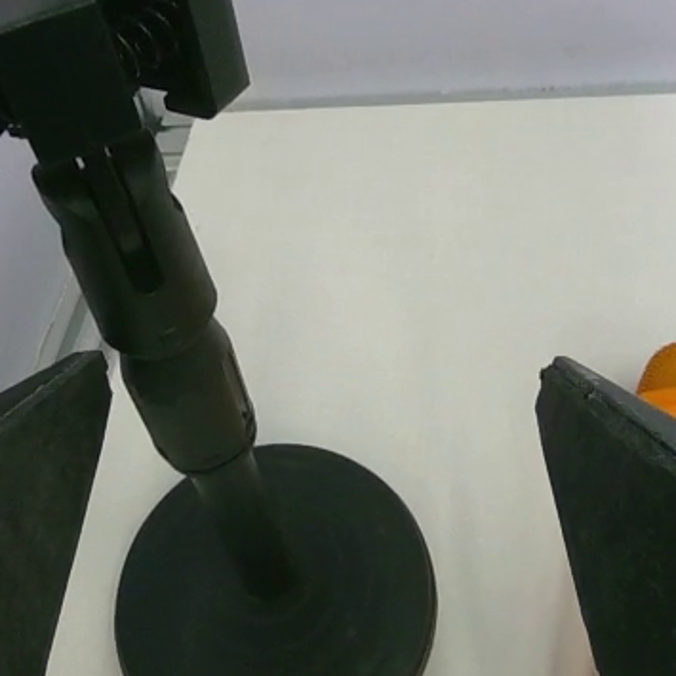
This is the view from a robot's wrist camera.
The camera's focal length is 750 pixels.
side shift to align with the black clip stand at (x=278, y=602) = Left 12 millimeters.
